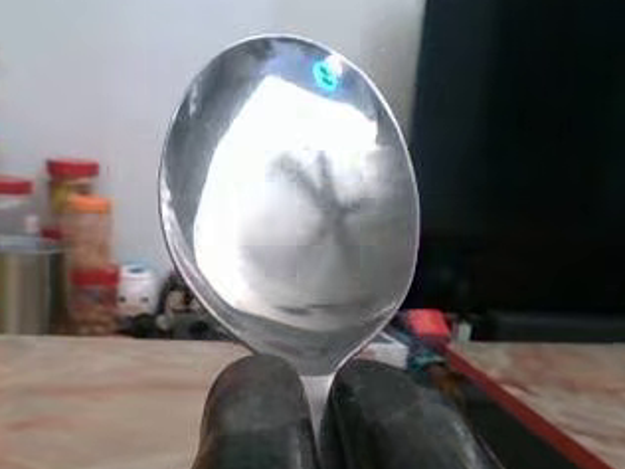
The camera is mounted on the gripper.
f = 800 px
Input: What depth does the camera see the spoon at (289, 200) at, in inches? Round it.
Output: 5
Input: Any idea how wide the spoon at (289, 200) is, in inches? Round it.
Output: 2
